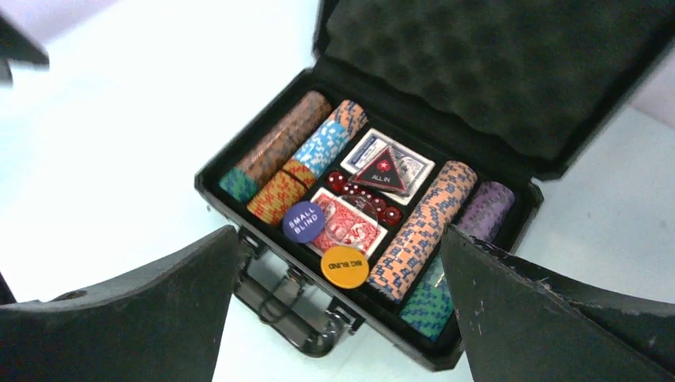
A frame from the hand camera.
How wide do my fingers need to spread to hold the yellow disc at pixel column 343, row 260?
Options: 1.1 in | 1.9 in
1.9 in
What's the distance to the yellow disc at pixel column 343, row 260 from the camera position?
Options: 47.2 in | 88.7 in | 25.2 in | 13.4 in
13.4 in
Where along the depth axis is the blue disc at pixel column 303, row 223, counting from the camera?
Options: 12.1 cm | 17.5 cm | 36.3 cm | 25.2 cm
36.3 cm
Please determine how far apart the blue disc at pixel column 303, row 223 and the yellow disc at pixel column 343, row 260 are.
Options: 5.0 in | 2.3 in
2.3 in
